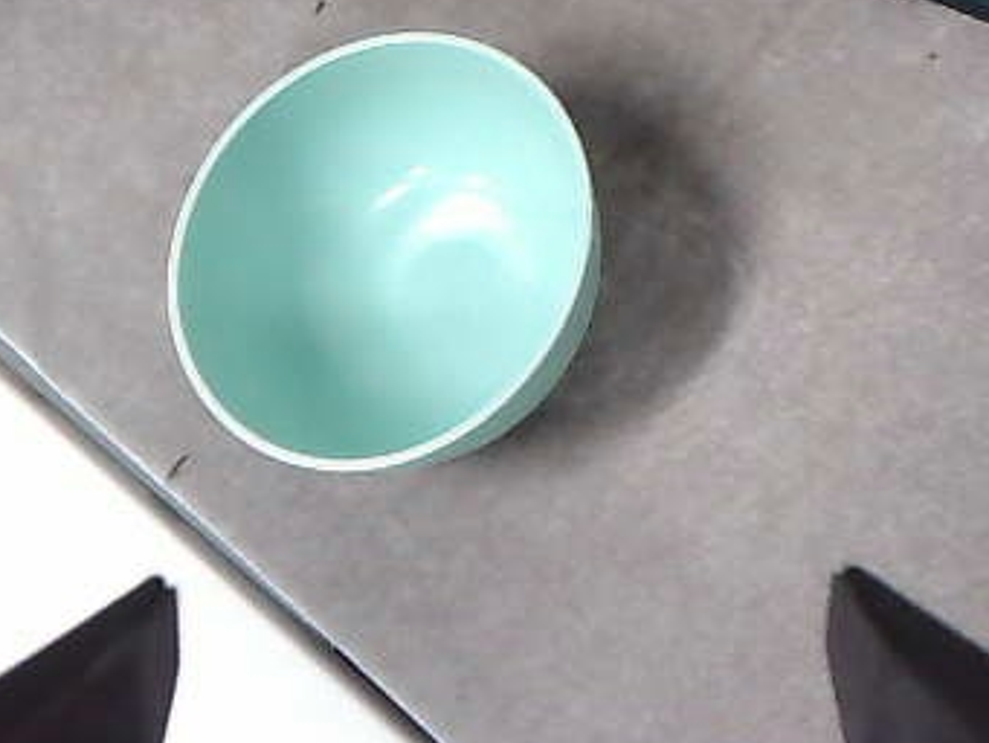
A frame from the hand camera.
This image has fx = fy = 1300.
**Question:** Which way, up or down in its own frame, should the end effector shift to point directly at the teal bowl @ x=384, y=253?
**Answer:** down

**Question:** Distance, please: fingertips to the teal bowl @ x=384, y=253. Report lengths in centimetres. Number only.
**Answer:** 27.2

